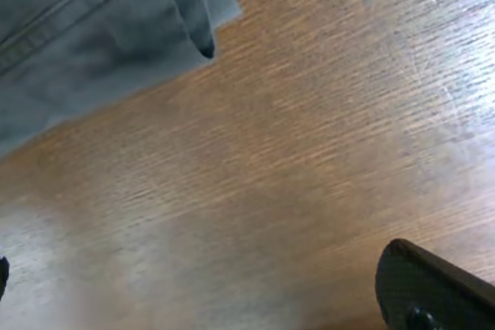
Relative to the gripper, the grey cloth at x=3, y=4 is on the left.
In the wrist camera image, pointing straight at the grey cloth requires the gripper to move up.
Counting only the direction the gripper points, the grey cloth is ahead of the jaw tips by 8 cm.
